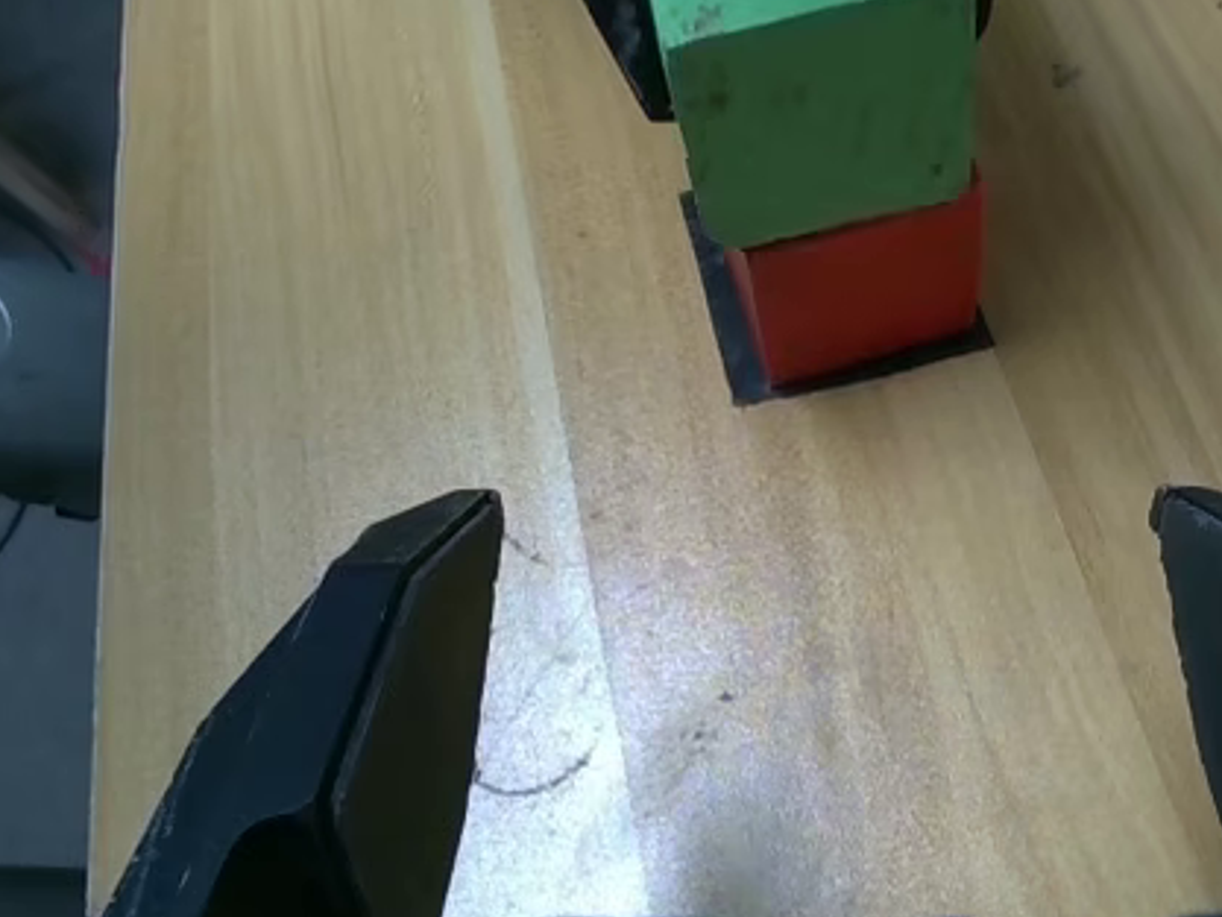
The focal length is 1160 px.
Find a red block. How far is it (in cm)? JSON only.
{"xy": [836, 297], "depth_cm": 19.5}
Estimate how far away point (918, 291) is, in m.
0.198
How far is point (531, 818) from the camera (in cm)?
18.0
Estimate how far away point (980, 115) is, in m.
0.237
